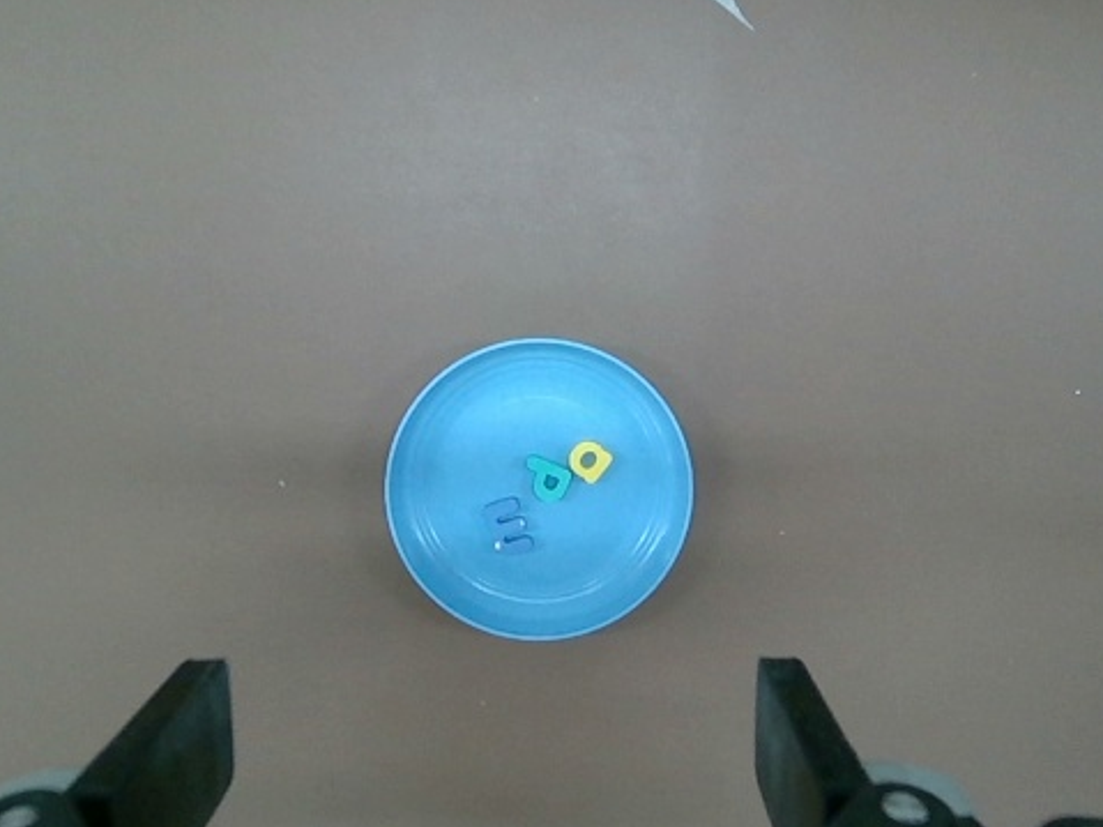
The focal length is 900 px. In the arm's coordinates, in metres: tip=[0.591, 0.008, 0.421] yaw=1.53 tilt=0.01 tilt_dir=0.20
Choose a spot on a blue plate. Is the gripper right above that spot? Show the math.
Blue plate: pixel (523, 560)
Spot straight below the gripper: (535, 372)
Gap right in the image ≈ -0.010 m
Gap up in the image ≈ -0.125 m
Image right, in the arm's axes = (cos(yaw), sin(yaw)) = (cos(1.53), sin(1.53)) = (0.041, 0.999)
Image up, in the arm's axes = (-sin(yaw), cos(yaw)) = (-0.999, 0.041)
Move = gap right × image right + gap up × image up = -0.010 × (0.041, 0.999) + (-0.125) × (-0.999, 0.041) = (0.124, -0.015) m
Goal = tip + move = (0.591, 0.008) + (0.124, -0.015) = (0.715, -0.007) m
Distance to move = √(0.124² + (-0.015)²) = 0.125 m
Lined up (within 0.02 m)? 0.125 ≥ 0.02, so no
